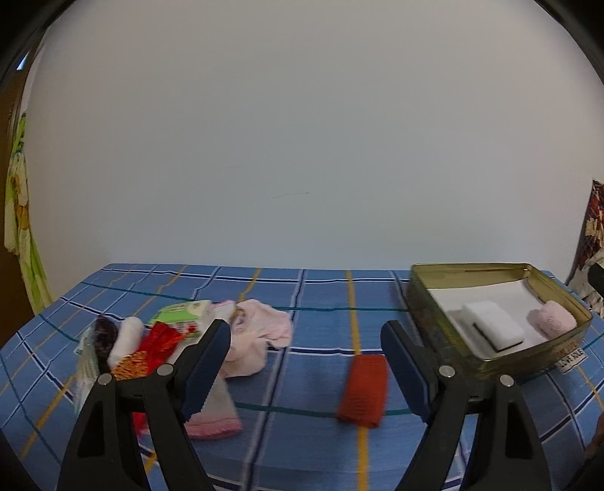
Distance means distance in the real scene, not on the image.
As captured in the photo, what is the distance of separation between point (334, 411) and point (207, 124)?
17.90 inches

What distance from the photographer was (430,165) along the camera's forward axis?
1.077ft

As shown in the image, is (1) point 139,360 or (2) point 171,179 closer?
(1) point 139,360

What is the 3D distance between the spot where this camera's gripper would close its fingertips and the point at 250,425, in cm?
11.4

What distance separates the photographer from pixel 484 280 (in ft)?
1.004

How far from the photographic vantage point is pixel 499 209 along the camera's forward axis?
0.330 metres

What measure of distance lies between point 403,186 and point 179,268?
46.5 cm

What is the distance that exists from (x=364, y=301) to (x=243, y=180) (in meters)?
0.281

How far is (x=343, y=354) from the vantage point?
9.19 inches

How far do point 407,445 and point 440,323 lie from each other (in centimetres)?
13.1

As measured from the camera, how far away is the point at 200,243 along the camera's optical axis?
0.436 m

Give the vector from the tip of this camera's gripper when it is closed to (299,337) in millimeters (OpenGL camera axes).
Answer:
(-5, -57, -132)

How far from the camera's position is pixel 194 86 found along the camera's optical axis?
12.05 inches

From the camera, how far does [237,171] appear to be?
0.372m

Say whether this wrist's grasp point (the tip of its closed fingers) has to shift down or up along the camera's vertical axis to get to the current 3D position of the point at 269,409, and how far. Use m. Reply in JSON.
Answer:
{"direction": "down", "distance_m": 0.096}

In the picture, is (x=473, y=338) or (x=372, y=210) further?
(x=372, y=210)

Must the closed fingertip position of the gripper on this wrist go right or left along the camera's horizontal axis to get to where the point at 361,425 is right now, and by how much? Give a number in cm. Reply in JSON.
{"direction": "right", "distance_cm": 4.6}

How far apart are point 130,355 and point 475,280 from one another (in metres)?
0.475

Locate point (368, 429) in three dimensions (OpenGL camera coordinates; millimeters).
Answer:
(51, -136, -144)

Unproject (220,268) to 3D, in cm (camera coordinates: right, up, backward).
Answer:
(-16.5, -1.8, -43.9)

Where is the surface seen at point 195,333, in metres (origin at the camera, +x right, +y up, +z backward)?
(-0.107, -0.073, -0.202)

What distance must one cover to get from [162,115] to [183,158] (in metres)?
0.115

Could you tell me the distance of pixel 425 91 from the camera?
27.3cm

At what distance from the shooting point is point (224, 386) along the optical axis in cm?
17.2

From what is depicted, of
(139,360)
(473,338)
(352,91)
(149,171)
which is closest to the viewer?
(139,360)

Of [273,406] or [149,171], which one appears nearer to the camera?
[273,406]

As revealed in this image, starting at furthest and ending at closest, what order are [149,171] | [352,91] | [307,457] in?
[149,171]
[352,91]
[307,457]
